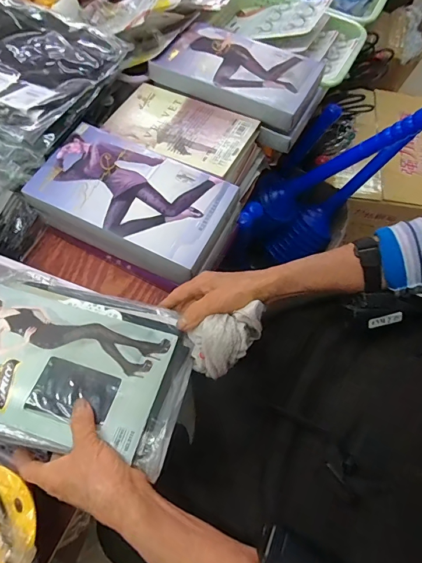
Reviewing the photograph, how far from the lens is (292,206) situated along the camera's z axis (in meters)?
0.823

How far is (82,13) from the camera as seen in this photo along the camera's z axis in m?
0.744

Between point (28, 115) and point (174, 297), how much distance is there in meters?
0.346

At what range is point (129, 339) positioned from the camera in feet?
1.412

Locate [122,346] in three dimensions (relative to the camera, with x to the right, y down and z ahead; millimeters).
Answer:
(-100, 73, 425)

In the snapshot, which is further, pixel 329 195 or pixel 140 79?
pixel 329 195

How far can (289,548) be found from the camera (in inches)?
11.57

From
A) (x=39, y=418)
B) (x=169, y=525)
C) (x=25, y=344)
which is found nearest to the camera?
(x=169, y=525)

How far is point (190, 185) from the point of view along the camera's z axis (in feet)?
1.787

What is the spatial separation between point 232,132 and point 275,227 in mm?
274

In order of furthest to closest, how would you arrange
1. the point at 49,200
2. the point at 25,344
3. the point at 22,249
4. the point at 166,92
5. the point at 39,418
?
the point at 166,92, the point at 22,249, the point at 49,200, the point at 25,344, the point at 39,418

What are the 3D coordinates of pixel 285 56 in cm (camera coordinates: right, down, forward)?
(13.1, -39.6, 66.3)

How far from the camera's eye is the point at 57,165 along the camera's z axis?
55.2 centimetres

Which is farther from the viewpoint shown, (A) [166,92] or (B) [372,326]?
(A) [166,92]

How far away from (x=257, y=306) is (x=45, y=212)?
347mm

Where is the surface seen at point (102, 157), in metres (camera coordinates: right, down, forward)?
(-0.160, -0.183, 0.558)

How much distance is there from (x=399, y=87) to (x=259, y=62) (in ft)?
2.420

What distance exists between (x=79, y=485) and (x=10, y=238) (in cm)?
40.9

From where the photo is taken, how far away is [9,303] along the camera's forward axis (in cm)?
45.0

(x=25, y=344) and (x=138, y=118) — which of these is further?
(x=138, y=118)

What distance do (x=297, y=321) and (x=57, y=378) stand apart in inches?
12.20

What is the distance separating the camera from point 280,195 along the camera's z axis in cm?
78.8

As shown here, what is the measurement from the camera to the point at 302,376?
48.3 centimetres
